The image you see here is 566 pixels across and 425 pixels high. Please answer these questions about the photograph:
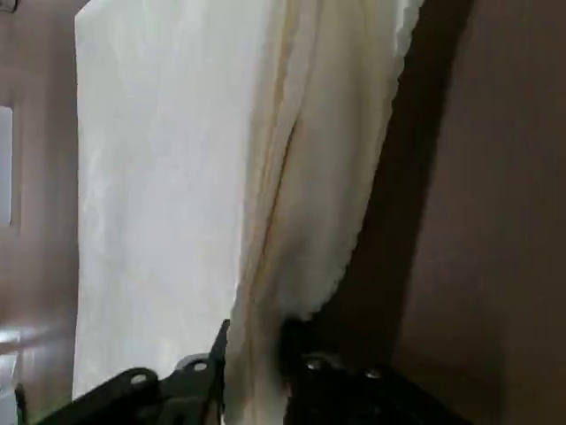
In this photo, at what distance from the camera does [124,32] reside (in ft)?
0.835

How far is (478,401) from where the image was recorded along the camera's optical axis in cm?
10.1

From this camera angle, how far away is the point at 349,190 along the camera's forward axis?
12.2 cm

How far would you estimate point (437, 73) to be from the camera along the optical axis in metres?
0.108

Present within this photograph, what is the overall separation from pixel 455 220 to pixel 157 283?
19.2 cm

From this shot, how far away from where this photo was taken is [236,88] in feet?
0.559

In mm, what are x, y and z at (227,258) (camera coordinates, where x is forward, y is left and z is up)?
(179, 29, -23)

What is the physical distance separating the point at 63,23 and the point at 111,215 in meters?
0.341

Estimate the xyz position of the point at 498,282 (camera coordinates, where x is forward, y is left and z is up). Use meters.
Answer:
(0.097, -0.061, -0.019)

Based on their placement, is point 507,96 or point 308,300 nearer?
point 507,96

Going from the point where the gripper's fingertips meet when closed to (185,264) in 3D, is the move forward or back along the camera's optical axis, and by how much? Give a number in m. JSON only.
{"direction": "forward", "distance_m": 0.051}

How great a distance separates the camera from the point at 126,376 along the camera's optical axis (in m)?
0.102

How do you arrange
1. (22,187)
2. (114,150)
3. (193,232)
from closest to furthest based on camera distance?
(193,232) < (114,150) < (22,187)

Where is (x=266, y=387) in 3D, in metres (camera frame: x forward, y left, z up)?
(0.126, 0.007, -0.064)

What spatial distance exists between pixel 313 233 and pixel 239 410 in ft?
0.225

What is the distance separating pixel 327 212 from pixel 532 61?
2.86 inches

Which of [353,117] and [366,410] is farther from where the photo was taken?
[353,117]

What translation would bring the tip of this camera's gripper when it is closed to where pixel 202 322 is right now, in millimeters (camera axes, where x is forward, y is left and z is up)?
(37, 38, -7)

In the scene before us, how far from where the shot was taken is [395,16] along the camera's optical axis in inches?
4.29

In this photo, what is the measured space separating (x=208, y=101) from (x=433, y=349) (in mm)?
159

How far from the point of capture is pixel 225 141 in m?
0.178

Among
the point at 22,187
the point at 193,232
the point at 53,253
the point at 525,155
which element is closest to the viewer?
the point at 525,155

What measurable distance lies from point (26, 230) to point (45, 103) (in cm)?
28.2

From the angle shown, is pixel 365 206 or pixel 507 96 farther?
pixel 365 206

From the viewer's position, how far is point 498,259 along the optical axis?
9.7 centimetres

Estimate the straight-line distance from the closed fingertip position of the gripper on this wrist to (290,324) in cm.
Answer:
2.7

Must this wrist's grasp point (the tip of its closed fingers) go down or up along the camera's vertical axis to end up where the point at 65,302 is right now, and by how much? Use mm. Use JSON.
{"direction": "down", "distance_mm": 65}
